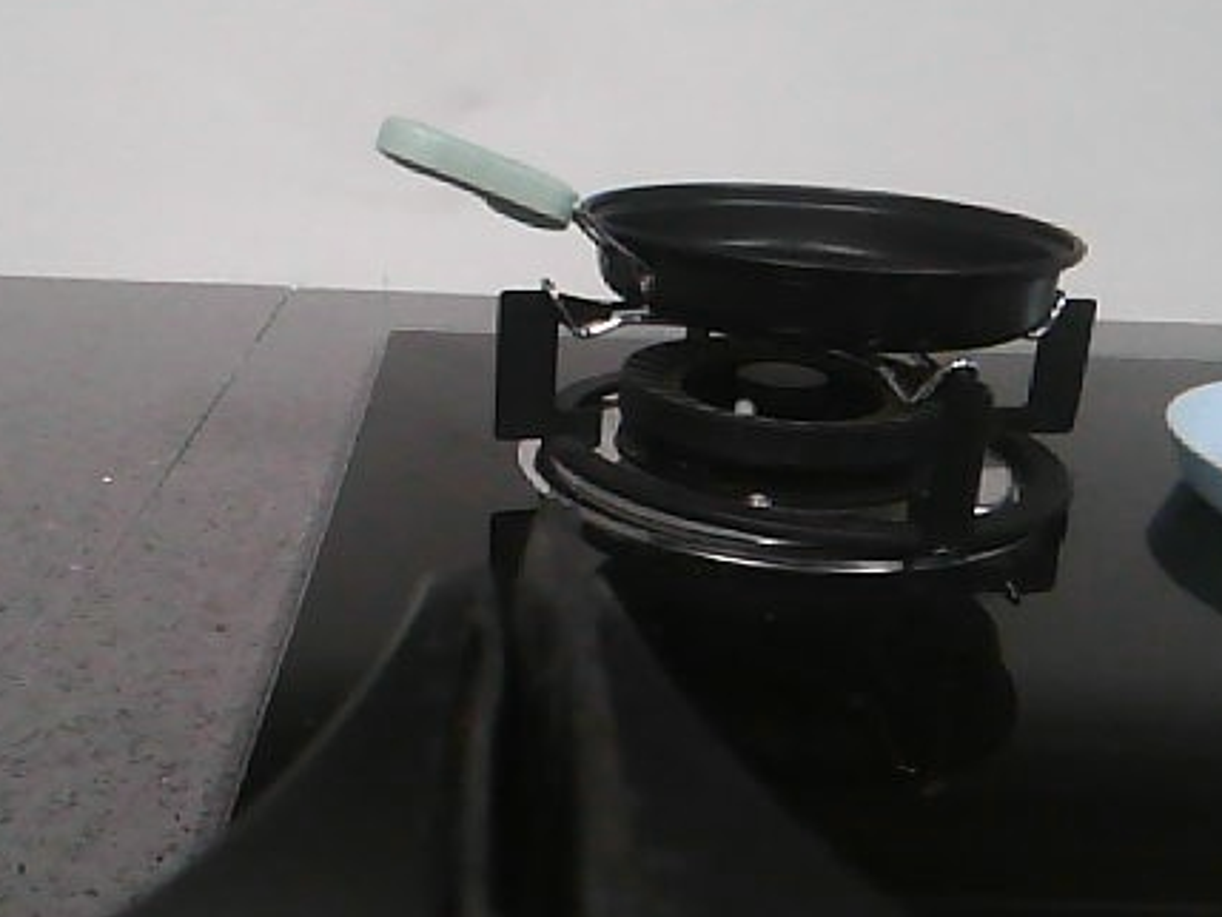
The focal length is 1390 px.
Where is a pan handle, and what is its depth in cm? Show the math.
Location: (522, 192)
Opposite edges: (381, 135), (570, 212)
Apparent span = sqrt((570 - 381)^2 + (212 - 135)^2) = 204 px
True span ≈ 6.1 cm
Depth = focal length * true span / apparent span = 1390 * 6.1 / 204 = 41.6 cm
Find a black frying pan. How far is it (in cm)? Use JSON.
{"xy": [796, 277], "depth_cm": 39.5}
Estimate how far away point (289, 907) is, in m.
0.06
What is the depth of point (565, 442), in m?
0.46
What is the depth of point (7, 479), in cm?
46.3
